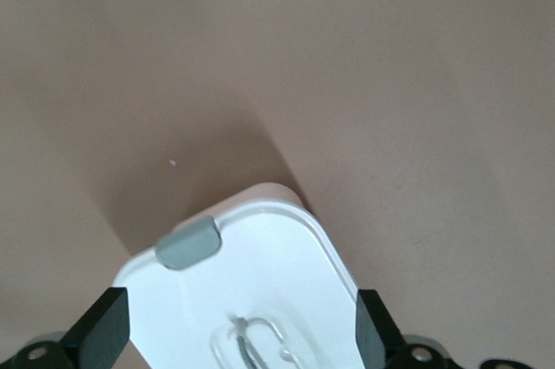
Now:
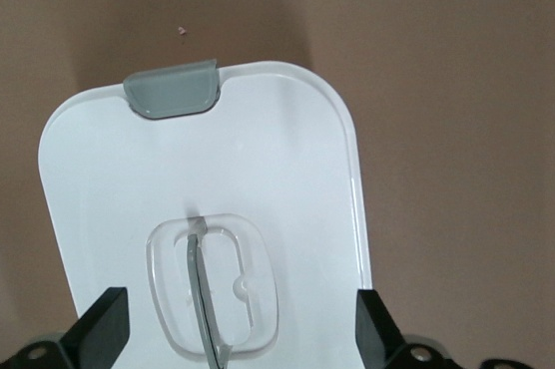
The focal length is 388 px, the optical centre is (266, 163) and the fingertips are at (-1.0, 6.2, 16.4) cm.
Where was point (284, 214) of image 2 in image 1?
[296, 298]
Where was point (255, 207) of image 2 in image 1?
[274, 300]
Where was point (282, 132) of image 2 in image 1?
[274, 250]
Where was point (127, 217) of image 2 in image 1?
[189, 334]
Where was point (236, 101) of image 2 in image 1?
[234, 240]
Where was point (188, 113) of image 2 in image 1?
[205, 257]
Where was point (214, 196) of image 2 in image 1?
[244, 303]
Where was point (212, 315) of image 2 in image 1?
out of view
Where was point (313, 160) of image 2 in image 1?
[302, 260]
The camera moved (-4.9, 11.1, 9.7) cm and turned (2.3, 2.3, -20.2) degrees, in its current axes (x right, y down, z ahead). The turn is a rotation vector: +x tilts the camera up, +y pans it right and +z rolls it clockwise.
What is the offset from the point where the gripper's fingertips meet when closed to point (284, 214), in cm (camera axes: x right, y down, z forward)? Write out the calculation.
Same point in image 1: (296, 298)
Lens distortion: small
Without the rotation = (296, 298) rotated by (-2.3, -2.3, 20.2) degrees = (229, 315)
Parallax in y = 315 - 214 = 101 px
Pixels from centre = 315 - 163 = 152 px
Depth = (focal length * move down - pixels from centre * move ahead) / parallax = (388 * 11.1 - 152 * 9.7) / 101 = (4306.8 - 1474.4) / 101 = 2832.4 / 101 = 28.0 cm
Right of the camera = (x - centre x) * depth / focal length = (284 - 266) * 28.0 / 388 = 1.3 cm
Down from the camera = (y - centre y) * depth / focal length = (214 - 163) * 28.0 / 388 = 3.7 cm
From the fingertips = (right, down, depth) - fingertips = (1.3, 3.7, 28.0) - (-1.0, 6.2, 16.4) = (2.3, -2.5, 11.6) cm
Between the fingers? no
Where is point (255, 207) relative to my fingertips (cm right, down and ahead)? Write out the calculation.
Same point in image 1: (274, 300)
Lens distortion: small
Without the rotation = (274, 300) rotated by (-2.3, -2.3, 20.2) degrees = (207, 309)
Parallax in y = 309 - 207 = 102 px
Pixels from centre = 309 - 163 = 146 px
Depth = (focal length * move down - pixels from centre * move ahead) / parallax = (388 * 11.1 - 146 * 9.7) / 102 = (4306.8 - 1416.2) / 102 = 2890.6 / 102 = 28.3 cm
Right of the camera = (x - centre x) * depth / focal length = (255 - 266) * 28.3 / 388 = -0.8 cm
Down from the camera = (y - centre y) * depth / focal length = (207 - 163) * 28.3 / 388 = 3.2 cm
From the fingertips = (right, down, depth) - fingertips = (-0.8, 3.2, 28.3) - (-1.0, 6.2, 16.4) = (0.2, -3.0, 11.9) cm
Between the fingers? no
